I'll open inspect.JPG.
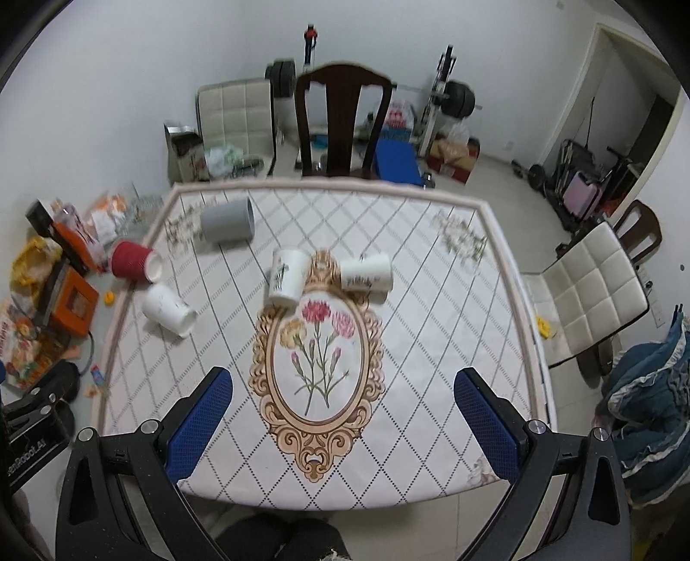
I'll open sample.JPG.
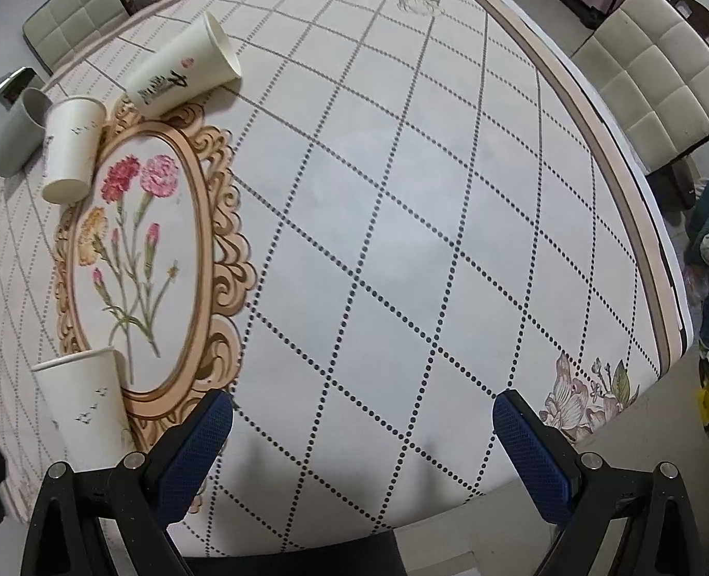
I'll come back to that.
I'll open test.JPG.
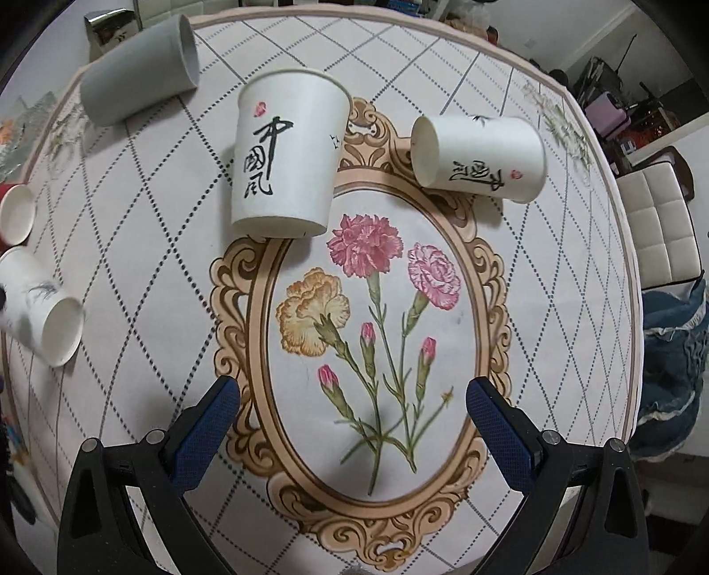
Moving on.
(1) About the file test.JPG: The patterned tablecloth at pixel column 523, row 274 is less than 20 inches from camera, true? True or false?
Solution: True
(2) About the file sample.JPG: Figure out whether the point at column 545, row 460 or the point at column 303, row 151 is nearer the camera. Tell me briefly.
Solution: The point at column 545, row 460 is closest.
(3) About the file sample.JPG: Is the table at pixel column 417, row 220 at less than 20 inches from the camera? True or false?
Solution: True
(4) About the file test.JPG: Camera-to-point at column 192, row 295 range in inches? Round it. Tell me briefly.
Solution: The depth is 6 inches.
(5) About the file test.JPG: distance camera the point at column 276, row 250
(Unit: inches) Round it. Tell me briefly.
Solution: I'd estimate 7 inches.
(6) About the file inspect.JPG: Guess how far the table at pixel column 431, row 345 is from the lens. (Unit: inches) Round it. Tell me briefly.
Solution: I'd estimate 18 inches.
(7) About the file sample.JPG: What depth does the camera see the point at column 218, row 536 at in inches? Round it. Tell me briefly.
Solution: Around 7 inches.
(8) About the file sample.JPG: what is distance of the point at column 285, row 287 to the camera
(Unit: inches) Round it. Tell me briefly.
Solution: I'd say 8 inches.
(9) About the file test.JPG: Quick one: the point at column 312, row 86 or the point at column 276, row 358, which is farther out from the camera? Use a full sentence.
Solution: The point at column 276, row 358 is the more distant one.
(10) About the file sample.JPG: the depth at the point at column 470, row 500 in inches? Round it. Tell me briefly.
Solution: It's about 7 inches away.
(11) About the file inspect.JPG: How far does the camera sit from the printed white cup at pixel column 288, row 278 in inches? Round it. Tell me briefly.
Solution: About 17 inches.
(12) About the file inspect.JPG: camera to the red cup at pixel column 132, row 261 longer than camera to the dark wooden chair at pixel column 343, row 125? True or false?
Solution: False
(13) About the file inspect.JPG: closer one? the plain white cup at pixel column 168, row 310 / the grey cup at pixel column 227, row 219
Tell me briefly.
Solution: The plain white cup is closer to the camera.
